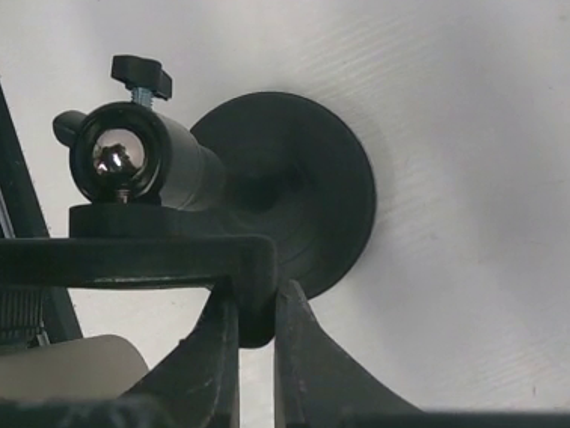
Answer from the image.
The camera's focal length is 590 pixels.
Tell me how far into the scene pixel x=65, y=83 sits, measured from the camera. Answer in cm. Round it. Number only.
36
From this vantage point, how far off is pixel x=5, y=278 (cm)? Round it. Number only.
13
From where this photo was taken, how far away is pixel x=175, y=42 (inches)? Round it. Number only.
13
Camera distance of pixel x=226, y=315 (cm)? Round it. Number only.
12
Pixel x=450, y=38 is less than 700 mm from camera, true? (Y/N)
Y
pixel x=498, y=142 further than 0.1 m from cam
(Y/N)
Y
